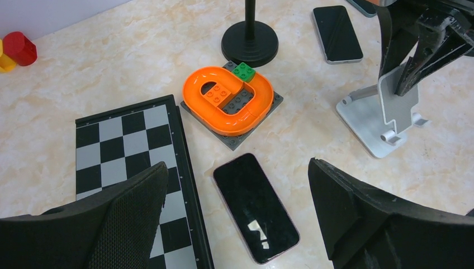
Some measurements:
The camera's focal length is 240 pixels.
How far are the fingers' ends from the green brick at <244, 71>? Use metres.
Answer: 0.299 metres
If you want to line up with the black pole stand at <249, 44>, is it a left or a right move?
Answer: right
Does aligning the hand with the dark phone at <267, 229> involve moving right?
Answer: yes
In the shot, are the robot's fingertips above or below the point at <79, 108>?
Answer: below
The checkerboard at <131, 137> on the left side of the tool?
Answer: yes
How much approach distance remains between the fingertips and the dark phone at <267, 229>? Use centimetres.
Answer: 3.3 centimetres
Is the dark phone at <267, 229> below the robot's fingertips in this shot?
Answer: yes
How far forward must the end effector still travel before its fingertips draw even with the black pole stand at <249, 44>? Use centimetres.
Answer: 34.7 centimetres
